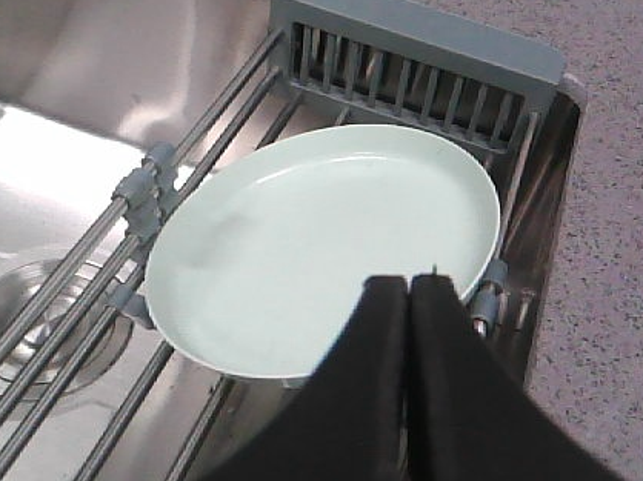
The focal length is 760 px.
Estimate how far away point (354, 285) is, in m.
0.391
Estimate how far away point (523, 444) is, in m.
0.072
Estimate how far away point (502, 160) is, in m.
0.506
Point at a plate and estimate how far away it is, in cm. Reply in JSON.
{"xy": [260, 265], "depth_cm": 41.0}
